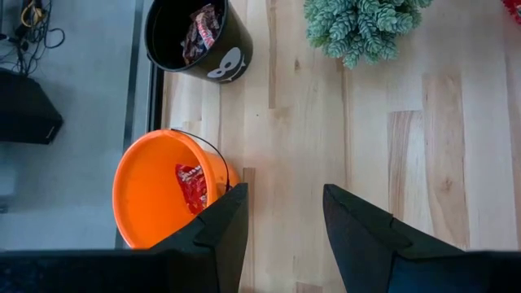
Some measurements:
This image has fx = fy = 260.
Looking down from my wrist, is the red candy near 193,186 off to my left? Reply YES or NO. YES.
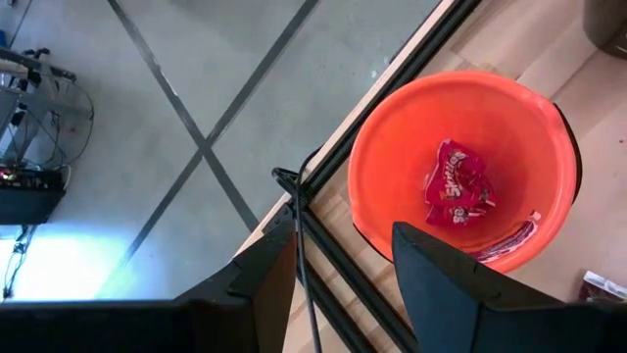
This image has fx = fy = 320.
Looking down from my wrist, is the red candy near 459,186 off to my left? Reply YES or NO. NO.
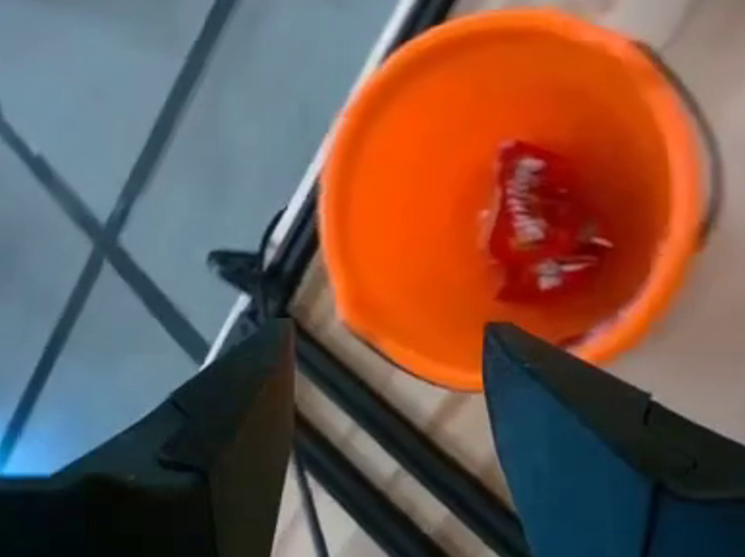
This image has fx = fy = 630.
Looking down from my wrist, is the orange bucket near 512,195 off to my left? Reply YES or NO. NO.
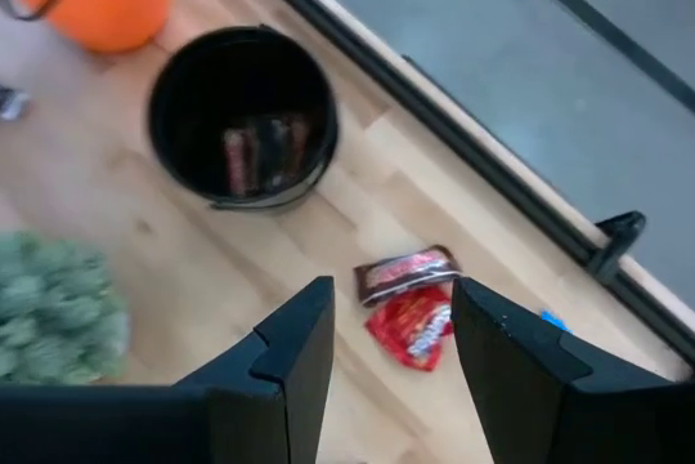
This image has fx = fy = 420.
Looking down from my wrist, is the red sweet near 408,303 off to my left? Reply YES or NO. NO.
